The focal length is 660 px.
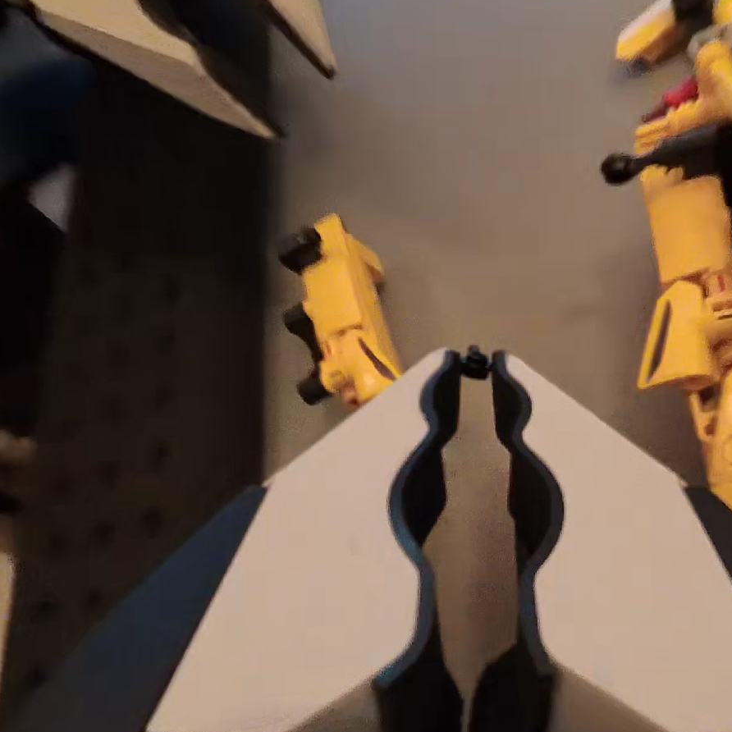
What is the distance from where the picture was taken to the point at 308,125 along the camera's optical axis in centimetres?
28.5

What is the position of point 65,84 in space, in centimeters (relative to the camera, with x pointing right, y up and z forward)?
(-16.8, 16.1, 45.0)

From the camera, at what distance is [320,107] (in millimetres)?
285

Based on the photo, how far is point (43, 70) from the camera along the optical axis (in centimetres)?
45.6

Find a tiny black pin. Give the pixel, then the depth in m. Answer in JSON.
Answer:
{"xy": [474, 360], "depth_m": 0.151}

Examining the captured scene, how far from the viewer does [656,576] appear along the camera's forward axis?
7.3 cm

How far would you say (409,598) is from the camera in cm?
7.6

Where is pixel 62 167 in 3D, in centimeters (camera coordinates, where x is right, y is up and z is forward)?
(-17.5, 11.5, 46.0)

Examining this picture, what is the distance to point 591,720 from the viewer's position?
6.2cm

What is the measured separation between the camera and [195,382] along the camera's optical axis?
0.236m

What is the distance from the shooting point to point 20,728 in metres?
0.068
